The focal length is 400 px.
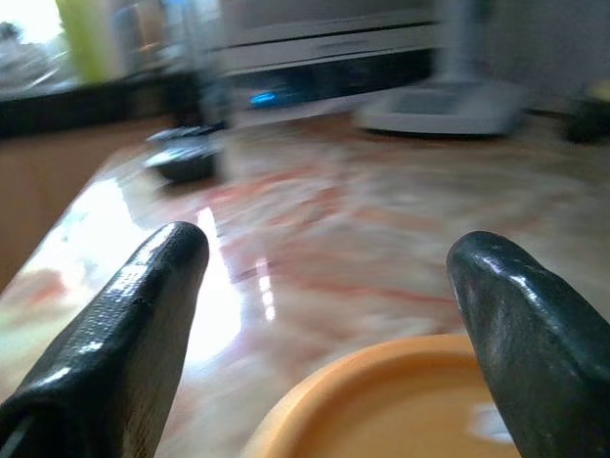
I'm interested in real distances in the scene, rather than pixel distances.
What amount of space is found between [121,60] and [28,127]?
253mm

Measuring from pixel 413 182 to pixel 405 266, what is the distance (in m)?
0.17

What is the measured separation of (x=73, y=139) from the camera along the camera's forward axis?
816 mm

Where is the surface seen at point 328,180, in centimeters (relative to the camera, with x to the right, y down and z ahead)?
(2.7, -5.4, 44.4)

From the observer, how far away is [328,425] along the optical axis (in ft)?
0.52

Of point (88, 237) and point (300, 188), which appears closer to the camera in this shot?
point (88, 237)

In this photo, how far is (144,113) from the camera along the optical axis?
2.796 feet

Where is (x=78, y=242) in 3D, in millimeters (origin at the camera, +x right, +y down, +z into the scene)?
(-206, 12, 360)

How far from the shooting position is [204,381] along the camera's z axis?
0.20 meters

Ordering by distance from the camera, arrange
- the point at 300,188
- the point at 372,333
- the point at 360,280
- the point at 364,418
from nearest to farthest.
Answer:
1. the point at 364,418
2. the point at 372,333
3. the point at 360,280
4. the point at 300,188

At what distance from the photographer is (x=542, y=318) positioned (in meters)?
0.07

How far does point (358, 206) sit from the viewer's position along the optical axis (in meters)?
0.38

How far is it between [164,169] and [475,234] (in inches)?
17.15

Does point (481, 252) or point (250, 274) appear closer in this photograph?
point (481, 252)

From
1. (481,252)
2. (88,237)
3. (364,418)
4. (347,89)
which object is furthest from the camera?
(347,89)

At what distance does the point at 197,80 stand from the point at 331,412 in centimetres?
80.7

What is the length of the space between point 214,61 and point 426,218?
0.64 metres

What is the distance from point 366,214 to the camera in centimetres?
36.4

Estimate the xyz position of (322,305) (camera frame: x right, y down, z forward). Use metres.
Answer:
(0.011, 0.048, 0.251)

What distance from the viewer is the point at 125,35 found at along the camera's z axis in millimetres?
831

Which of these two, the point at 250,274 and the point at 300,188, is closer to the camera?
the point at 250,274

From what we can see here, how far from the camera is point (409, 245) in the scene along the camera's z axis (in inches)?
12.30
